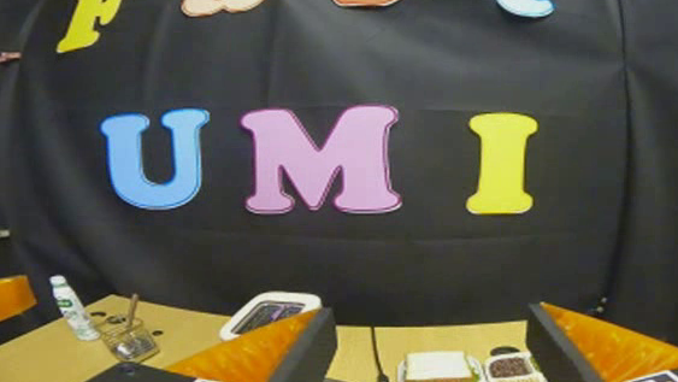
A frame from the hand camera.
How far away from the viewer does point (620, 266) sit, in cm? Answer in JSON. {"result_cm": 71}
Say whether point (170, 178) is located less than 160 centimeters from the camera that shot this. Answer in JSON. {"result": true}
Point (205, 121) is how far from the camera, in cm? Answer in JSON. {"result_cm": 86}
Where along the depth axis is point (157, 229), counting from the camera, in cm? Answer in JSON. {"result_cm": 92}
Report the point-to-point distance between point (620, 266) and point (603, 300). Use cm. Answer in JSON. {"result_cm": 12}
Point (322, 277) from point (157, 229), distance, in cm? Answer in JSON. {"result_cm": 50}
